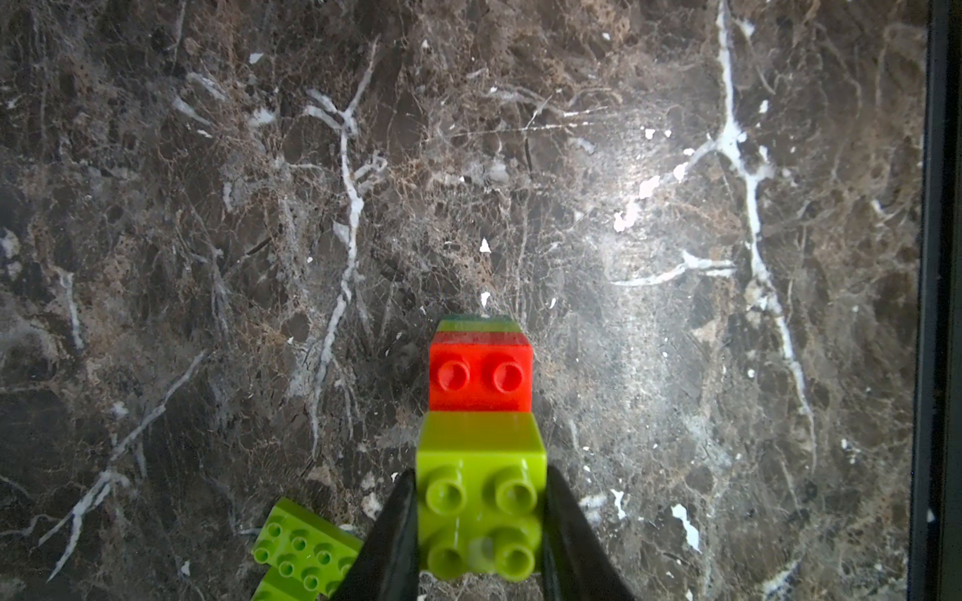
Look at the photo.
Input: What is the separation between the fingertips and the square lime brick at (482,458) in meters? No need to be exact.
Output: 0.02 metres.
